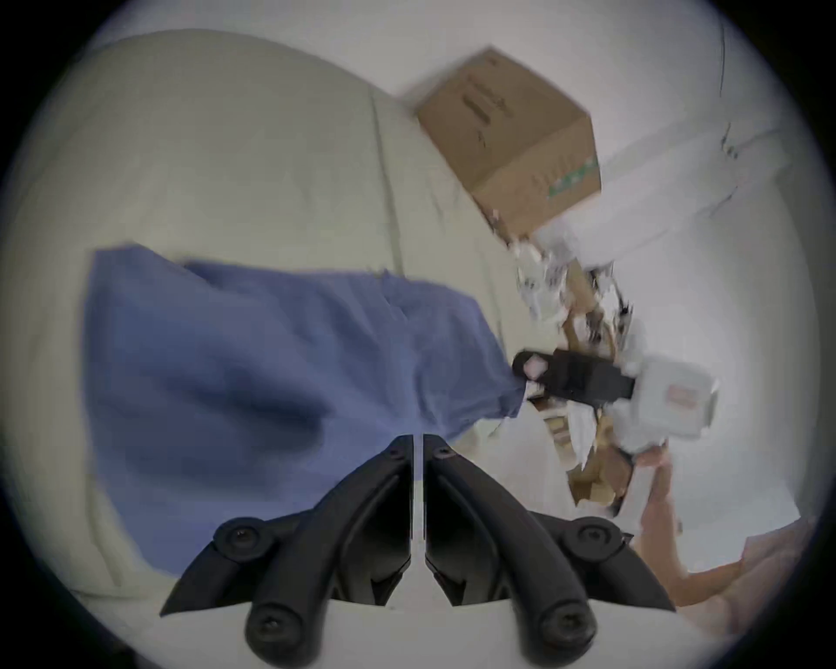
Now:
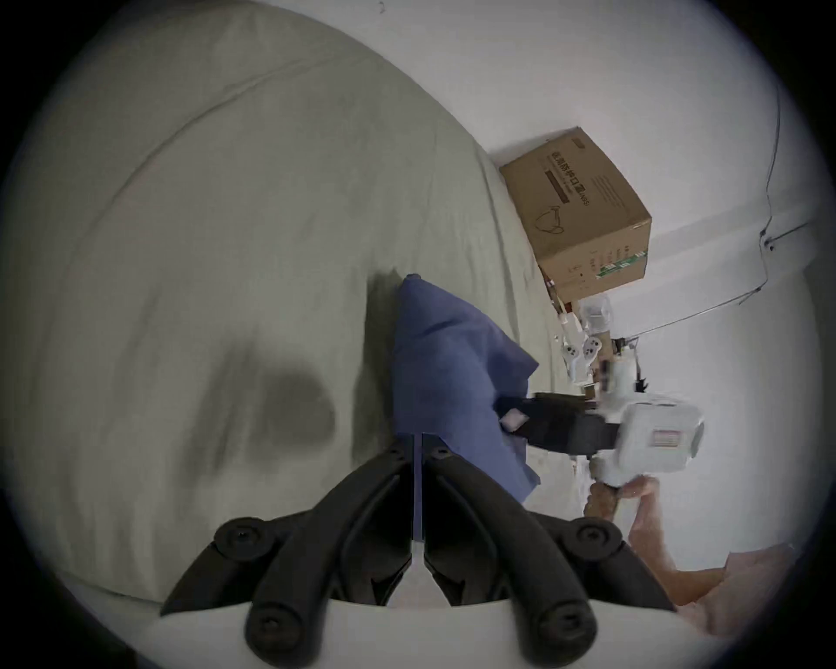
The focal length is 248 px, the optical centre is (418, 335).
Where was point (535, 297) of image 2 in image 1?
[458, 227]
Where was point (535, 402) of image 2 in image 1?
moved
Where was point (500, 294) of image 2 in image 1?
[374, 228]
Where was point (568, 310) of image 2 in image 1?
[523, 241]
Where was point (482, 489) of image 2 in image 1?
on the gripper
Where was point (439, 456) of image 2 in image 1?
on the gripper
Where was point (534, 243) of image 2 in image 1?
[461, 174]
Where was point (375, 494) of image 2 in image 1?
on the gripper
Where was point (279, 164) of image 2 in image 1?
out of view
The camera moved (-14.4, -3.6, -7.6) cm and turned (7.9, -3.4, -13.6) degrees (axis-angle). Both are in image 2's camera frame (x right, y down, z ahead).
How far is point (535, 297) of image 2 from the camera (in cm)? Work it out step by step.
In image 1: (458, 227)
Lens distortion: too large to triangulate
Depth by eye ≈ 60.4 cm
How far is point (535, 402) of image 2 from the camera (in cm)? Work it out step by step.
In image 1: it moved, so can't triangulate
Depth by eye ≈ 21.3 cm
